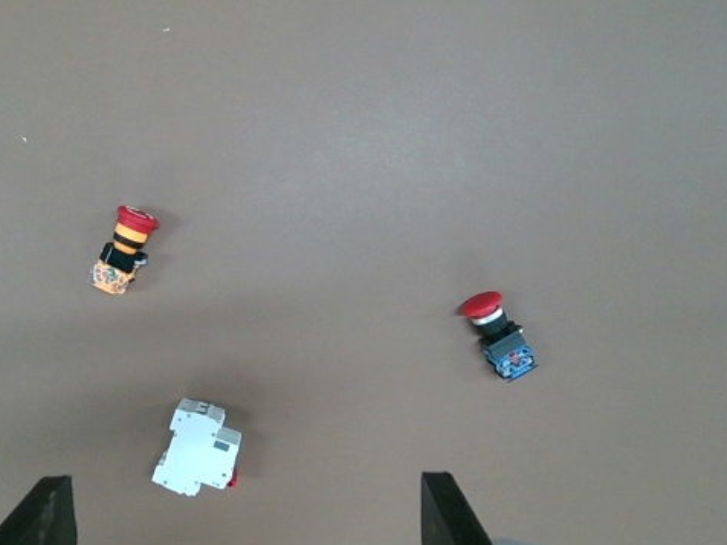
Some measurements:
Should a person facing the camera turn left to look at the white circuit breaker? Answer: no
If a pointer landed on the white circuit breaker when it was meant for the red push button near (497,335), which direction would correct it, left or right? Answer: right
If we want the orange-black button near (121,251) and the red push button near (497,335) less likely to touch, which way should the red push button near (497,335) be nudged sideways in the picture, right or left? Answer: right
